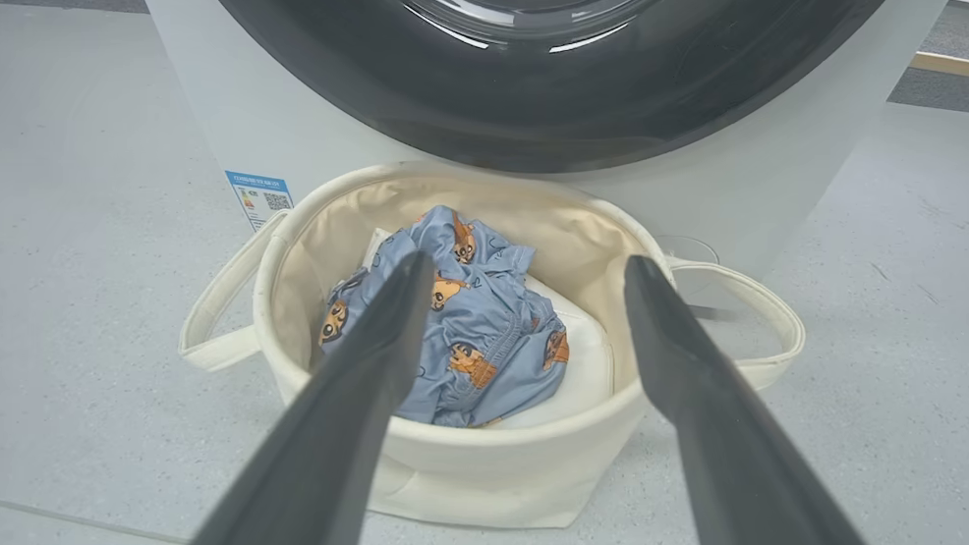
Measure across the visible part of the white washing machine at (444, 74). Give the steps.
Real size ≈ 61.1 cm
Opposite edges: (178, 74), (900, 74)
Apparent size = 900 - 178 = 722 px
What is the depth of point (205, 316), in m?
0.40
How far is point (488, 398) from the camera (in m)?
0.38
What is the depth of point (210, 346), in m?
0.35
